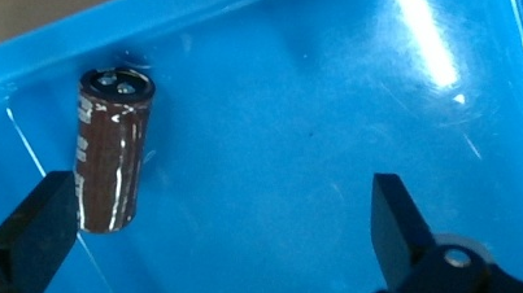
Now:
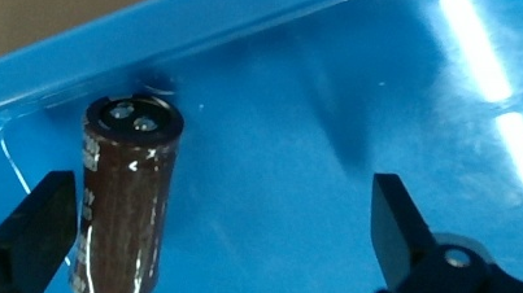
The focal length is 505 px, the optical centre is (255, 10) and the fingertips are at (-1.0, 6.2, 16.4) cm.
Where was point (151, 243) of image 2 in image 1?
[131, 178]
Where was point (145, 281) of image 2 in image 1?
[126, 211]
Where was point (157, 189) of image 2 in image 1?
[136, 138]
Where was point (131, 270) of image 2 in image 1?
[115, 201]
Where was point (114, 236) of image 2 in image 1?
[103, 174]
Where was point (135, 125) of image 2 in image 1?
[118, 89]
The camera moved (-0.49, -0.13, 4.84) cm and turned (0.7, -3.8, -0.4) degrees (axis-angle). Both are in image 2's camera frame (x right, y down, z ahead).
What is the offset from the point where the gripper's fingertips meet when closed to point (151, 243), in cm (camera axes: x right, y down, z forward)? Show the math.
Same point in image 1: (131, 178)
Lens distortion: small
With the camera's turn undone = (131, 178) rotated by (-0.7, 3.8, 0.4) degrees = (164, 182)
Disparity in y = 182 − 243 = -61 px
Pixels from centre = 182 − 10 = 172 px
Depth = (focal length × move down − pixels from centre × move ahead) / disparity = (505 × (-0.13) − 172 × 4.84) / (-61) = (-65.65 − 832.48) / (-61) = -898.13 / (-61) = 14.7 cm
Right of the camera = (x − centre x) × depth / focal length = (151 − 255) × 14.7 / 505 = -3.0 cm
Down from the camera = (y − centre y) × depth / focal length = (243 − 10) × 14.7 / 505 = 6.8 cm
Offset = (right, down, depth) − fingertips = (-3.0, 6.8, 14.7) − (-1.0, 6.2, 16.4) = (-2.0, 0.6, -1.7) cm
Would closing now pinch that exact spot? maybe
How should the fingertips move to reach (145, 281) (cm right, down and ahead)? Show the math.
Same point in image 1: (126, 211)
Lens distortion: small
With the camera's turn undone = (126, 211) rotated by (-0.7, 3.8, 0.4) degrees = (159, 214)
Disparity in y = 214 − 281 = -67 px
Pixels from centre = 214 − 10 = 204 px
Depth = (focal length × move down − pixels from centre × move ahead) / disparity = (505 × (-0.13) − 204 × 4.84) / (-67) = (-65.65 − 987.36) / (-67) = -1053.01 / (-67) = 15.7 cm
Right of the camera = (x − centre x) × depth / focal length = (145 − 255) × 15.7 / 505 = -3.4 cm
Down from the camera = (y − centre y) × depth / focal length = (281 − 10) × 15.7 / 505 = 8.4 cm
Offset = (right, down, depth) − fingertips = (-3.4, 8.4, 15.7) − (-1.0, 6.2, 16.4) = (-2.4, 2.2, -0.7) cm
Would closing now pinch that exact spot? no
